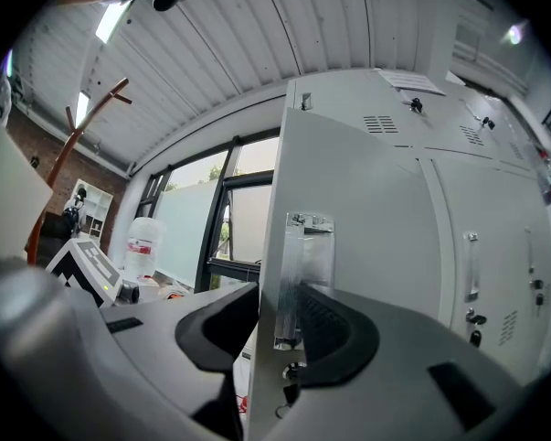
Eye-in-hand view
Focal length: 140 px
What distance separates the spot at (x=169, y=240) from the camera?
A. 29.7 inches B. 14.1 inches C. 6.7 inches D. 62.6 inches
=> D. 62.6 inches
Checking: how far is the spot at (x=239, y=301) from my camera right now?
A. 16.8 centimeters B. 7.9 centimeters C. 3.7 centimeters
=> B. 7.9 centimeters
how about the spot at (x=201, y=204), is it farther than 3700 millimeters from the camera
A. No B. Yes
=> A. No
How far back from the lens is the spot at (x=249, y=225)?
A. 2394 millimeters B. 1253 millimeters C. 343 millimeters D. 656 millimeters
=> B. 1253 millimeters
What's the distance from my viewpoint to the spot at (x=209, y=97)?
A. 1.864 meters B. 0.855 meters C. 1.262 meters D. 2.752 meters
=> C. 1.262 meters
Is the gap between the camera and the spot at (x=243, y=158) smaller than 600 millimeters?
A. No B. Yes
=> A. No
